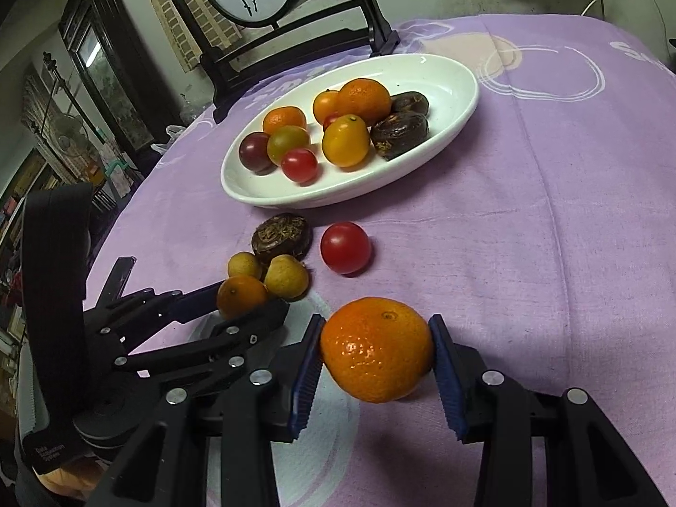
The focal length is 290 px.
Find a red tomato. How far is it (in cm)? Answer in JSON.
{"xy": [344, 246], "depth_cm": 16.1}
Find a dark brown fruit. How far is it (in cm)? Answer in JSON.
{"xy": [400, 133], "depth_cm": 19.5}
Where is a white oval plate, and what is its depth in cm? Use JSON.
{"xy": [445, 81], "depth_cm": 25.2}
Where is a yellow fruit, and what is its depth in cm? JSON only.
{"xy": [286, 279], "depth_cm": 16.6}
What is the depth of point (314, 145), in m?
0.27
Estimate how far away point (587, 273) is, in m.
0.13
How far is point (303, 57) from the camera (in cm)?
41.8
